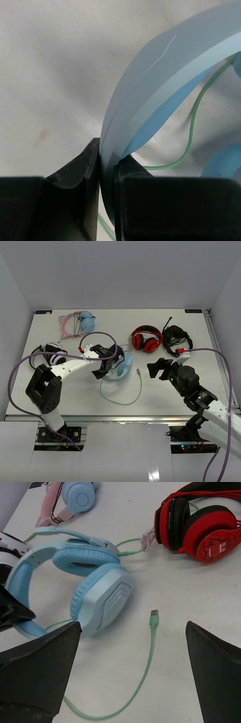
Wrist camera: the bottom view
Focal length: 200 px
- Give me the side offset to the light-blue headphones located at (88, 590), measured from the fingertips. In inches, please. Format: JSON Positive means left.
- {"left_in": 2.6}
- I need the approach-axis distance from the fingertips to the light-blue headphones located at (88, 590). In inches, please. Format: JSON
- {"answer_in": 4.2}
